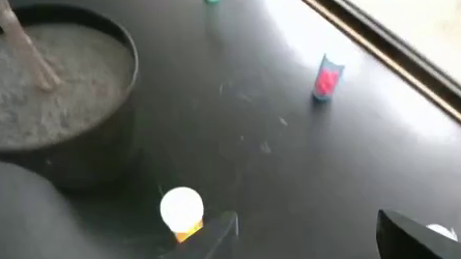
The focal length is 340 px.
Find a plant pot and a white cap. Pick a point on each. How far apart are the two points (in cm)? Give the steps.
Plant pot: pixel (81, 161), depth ≈ 21.2 cm
White cap: pixel (182, 207), depth ≈ 20.7 cm
Gap in the image plane ≈ 7.2 cm
Depth gap = 21.2 − 20.7 = 0.5 cm
Distance = √(gap in the image plane² + depth gap²) = √(7.2² + 0.5²) = 7.2 cm
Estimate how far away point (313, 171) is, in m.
0.313
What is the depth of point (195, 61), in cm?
36.2
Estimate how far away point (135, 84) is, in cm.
21.6
